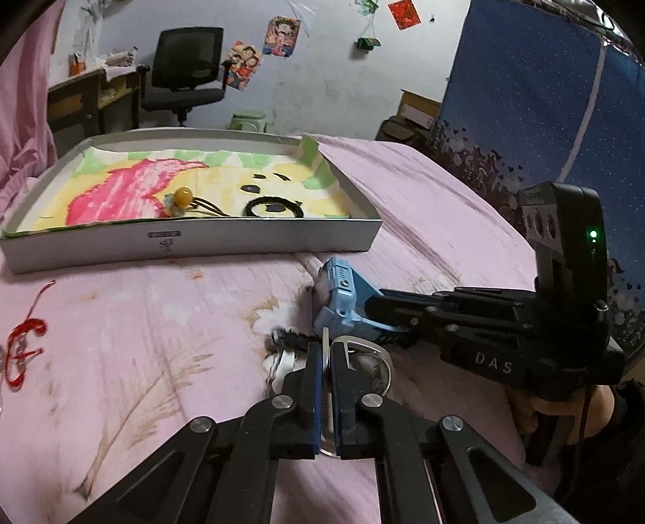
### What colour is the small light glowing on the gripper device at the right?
Green

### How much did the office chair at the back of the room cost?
The photo can't tell us what the chair cost.

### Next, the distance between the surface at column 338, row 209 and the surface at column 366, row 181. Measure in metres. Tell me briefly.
Somewhere around 0.132 metres.

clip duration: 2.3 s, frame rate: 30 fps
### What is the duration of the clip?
2.3 s

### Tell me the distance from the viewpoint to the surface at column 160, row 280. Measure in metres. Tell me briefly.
It's roughly 0.147 metres from the lens.

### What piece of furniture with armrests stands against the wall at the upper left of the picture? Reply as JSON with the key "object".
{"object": "office chair"}

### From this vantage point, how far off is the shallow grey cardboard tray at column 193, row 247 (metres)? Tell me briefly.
Approximately 0.168 metres.

